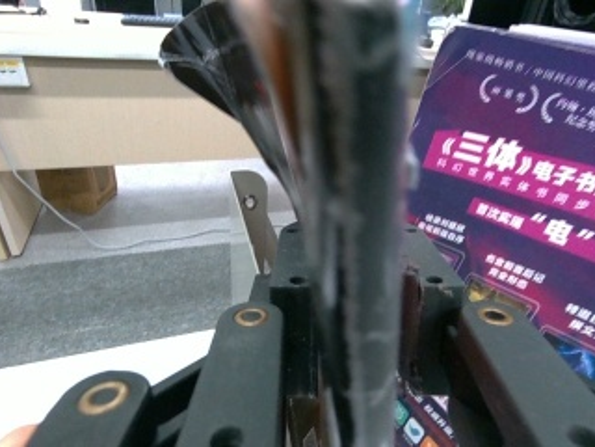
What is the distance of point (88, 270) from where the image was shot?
56.62 inches

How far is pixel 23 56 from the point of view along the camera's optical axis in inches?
45.08

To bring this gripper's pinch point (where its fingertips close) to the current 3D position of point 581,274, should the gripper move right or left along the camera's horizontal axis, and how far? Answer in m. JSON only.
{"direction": "right", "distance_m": 0.120}

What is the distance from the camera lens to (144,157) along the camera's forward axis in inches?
55.29

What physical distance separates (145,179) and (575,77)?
2.074m

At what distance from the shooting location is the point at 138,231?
166.4 centimetres

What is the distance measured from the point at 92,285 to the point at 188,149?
22.16 inches

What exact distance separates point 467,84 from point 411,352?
0.590ft

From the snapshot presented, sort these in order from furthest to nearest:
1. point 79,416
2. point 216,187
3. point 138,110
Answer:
1. point 216,187
2. point 138,110
3. point 79,416

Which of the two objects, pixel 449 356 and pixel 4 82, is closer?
pixel 449 356

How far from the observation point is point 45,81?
1.194 metres

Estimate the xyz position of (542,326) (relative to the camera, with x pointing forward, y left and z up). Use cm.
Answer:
(19.9, -12.5, -5.3)

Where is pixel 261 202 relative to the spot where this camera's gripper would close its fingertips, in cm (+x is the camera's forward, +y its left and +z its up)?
(14.2, 3.7, 2.1)

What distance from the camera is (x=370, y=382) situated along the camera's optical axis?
0.076 metres

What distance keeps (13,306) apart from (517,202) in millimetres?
1481

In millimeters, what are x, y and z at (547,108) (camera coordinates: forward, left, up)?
(191, -122, 56)

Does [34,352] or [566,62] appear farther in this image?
[34,352]

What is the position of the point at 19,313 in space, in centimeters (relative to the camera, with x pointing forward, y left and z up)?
(124.9, 84.0, -27.3)

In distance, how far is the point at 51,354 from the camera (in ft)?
3.724

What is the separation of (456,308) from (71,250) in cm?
169.2

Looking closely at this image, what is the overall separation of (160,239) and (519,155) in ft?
5.184

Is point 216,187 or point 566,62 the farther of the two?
point 216,187

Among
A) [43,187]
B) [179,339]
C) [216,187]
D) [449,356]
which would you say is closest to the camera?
[449,356]

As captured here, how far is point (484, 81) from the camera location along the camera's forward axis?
20.9cm

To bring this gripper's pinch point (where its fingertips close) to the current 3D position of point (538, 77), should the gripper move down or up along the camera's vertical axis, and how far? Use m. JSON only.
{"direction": "up", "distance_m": 0.079}

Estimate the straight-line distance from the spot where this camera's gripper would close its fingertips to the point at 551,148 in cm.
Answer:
14.4

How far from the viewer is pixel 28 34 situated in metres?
1.131
